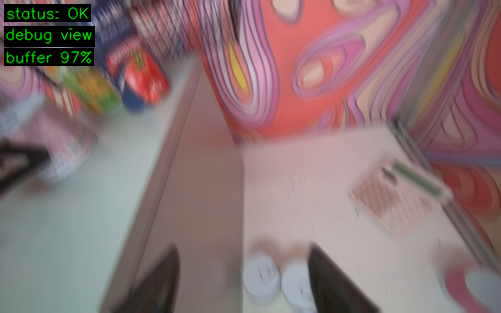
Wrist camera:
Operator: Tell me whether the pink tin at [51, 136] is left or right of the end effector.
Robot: Left.
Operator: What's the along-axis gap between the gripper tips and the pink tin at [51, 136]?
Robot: 12.0 cm.
